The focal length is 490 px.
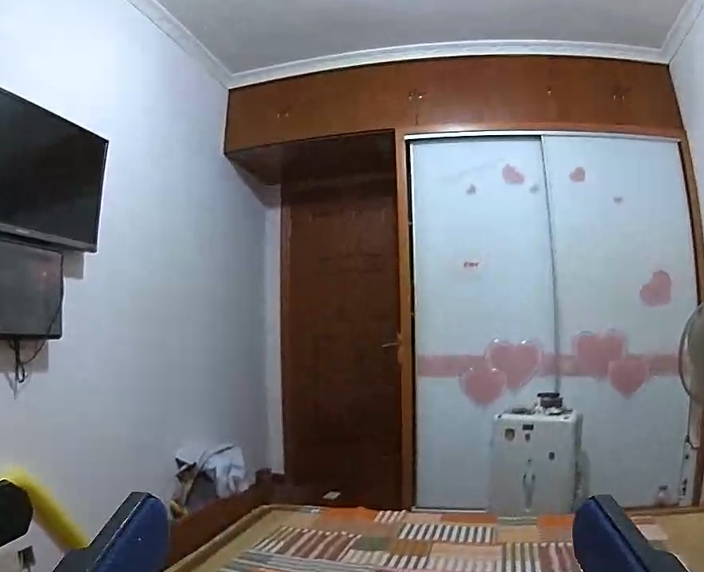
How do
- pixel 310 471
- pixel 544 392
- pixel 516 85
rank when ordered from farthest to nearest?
pixel 310 471 > pixel 516 85 > pixel 544 392

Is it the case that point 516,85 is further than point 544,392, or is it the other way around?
point 516,85

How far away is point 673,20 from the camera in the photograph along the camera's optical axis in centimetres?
188.4

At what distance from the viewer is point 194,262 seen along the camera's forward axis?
244.6 centimetres

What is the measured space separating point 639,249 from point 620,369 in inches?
23.72

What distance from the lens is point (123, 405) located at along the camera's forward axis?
180.3 cm

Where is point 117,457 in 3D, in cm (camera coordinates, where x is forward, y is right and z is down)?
(171.6, -94.3, 64.8)

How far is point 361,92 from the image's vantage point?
8.570 feet

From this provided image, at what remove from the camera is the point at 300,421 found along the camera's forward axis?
3.121 m

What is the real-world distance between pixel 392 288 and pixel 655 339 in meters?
1.593

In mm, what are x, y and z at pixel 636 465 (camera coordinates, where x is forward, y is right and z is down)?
(1975, 1386, 823)

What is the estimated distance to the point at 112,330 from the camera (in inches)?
70.51

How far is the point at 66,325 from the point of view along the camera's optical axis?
5.050 feet

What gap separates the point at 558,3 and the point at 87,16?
6.950 ft

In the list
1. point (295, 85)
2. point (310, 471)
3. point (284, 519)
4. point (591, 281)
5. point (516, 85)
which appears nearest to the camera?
point (284, 519)

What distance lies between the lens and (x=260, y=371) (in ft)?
10.229

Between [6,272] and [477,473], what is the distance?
7.067ft

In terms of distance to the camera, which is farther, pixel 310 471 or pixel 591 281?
pixel 310 471

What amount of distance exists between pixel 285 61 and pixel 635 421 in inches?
106.76

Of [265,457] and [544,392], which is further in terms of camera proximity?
[265,457]

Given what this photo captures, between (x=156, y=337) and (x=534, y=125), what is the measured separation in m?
2.110

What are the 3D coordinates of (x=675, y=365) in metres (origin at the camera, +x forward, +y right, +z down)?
(2.002, 1.576, 0.327)

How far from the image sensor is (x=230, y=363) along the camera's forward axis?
2.751 metres
